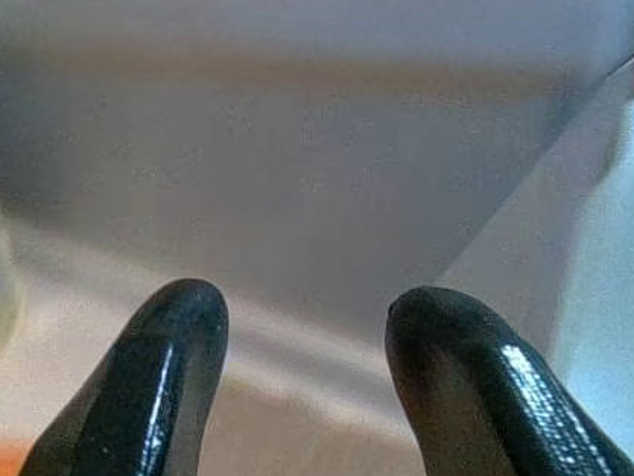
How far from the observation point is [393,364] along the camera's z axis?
0.105 meters

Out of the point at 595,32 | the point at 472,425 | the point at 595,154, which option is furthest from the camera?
the point at 595,154

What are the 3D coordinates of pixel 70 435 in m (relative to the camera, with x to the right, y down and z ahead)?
(-0.026, 0.021, 0.061)

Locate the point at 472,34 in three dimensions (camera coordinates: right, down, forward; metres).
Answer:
(0.059, -0.078, 0.244)

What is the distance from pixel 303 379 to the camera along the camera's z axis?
0.380 metres

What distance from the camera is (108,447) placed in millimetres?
59

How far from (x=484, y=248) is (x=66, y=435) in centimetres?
26.9

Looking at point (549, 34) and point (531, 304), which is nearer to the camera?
point (549, 34)

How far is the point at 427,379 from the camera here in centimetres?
8.8

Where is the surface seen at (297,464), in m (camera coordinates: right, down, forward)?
(-0.011, 0.123, 0.329)

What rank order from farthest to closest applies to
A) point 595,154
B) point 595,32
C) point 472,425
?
1. point 595,154
2. point 595,32
3. point 472,425

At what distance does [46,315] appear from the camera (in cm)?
48.1

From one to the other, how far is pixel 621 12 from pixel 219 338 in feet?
0.669

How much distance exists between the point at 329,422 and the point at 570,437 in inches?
12.20

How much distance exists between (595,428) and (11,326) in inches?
18.88

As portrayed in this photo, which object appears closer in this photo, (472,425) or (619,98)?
(472,425)

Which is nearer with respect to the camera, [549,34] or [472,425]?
[472,425]

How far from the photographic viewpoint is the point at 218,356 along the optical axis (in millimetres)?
98

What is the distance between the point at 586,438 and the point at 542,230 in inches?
9.48

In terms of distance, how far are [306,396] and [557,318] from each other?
15.3cm

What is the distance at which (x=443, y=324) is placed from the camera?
3.39 inches

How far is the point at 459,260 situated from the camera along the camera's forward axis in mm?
316

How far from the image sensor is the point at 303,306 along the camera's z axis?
0.377 m
